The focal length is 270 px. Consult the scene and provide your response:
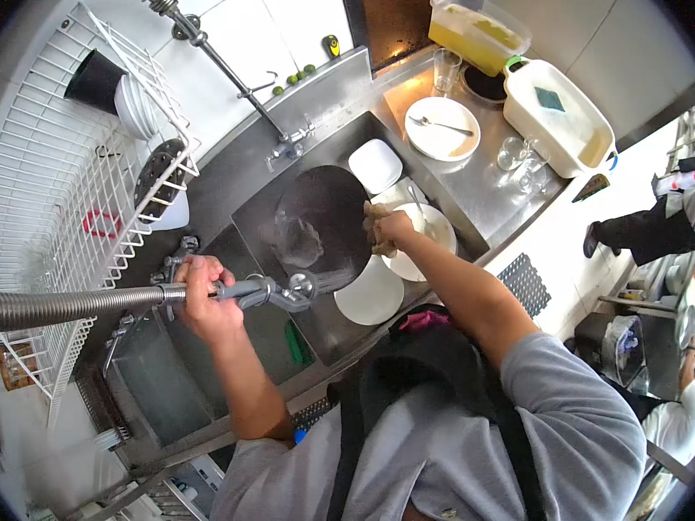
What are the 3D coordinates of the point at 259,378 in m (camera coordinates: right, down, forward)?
(-0.129, 0.173, 0.351)

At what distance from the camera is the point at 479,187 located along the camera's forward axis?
0.69 m

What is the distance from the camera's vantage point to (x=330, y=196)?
0.79 metres

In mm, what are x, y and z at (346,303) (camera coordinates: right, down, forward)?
(-5, 138, 858)

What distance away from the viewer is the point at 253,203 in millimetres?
797

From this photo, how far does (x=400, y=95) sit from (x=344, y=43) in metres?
0.26

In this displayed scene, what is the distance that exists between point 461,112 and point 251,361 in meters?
0.86

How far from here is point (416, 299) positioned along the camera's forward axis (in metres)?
0.83

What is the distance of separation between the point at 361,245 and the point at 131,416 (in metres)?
1.30

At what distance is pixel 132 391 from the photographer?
814 mm

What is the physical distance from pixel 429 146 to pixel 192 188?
0.71 metres

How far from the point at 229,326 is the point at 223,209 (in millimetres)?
577

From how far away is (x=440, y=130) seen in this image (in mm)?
715

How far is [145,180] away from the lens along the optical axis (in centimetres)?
27.8

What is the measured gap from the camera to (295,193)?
899 mm

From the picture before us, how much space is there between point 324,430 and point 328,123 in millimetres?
806

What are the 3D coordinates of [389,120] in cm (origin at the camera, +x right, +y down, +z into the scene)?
(13.3, -43.6, 74.6)

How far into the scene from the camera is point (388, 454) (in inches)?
8.37
